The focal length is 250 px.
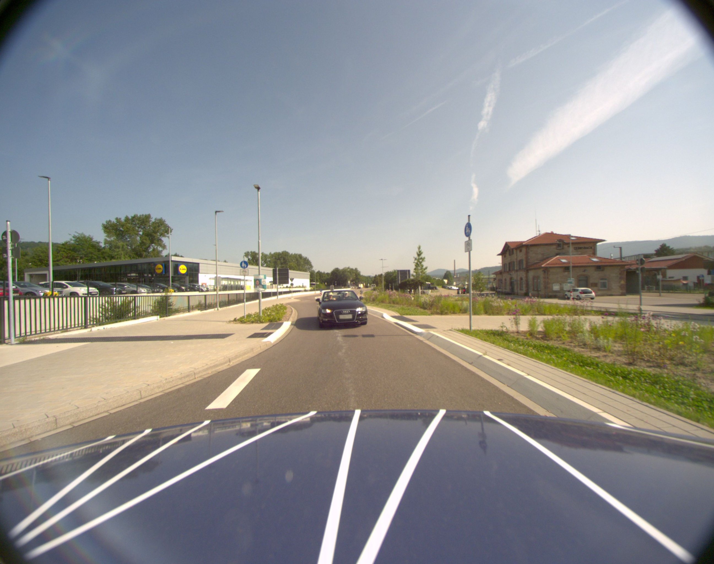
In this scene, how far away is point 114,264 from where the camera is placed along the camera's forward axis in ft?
165

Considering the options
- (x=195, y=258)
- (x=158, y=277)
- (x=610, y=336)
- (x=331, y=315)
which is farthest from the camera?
(x=195, y=258)

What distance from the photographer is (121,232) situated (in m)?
79.3

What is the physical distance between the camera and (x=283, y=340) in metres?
7.90

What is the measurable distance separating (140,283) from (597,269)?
179 feet

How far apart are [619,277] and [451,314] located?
36508 mm

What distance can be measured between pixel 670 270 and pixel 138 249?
459 ft

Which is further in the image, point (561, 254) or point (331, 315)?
point (561, 254)

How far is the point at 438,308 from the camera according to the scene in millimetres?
14108

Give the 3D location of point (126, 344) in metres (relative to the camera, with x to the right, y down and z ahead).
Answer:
(-6.81, 1.74, 7.37)

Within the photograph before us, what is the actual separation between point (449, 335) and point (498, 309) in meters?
7.48

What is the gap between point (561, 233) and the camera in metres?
42.9

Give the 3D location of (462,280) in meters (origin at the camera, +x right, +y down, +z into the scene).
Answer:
(10.21, -0.42, 24.59)

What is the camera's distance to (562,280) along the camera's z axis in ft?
116

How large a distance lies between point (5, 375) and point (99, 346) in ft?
7.59

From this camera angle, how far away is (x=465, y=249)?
717 cm

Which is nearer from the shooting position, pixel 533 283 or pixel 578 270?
pixel 578 270

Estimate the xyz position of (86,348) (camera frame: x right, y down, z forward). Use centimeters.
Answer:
(-748, 174, 689)

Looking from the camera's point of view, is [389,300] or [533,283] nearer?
[389,300]

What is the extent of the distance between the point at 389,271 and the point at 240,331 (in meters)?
68.0

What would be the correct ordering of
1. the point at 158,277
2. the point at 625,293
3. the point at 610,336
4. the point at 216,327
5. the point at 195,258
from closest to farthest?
1. the point at 610,336
2. the point at 216,327
3. the point at 625,293
4. the point at 158,277
5. the point at 195,258

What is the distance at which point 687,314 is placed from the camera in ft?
51.1

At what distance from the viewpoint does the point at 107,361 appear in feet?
18.4
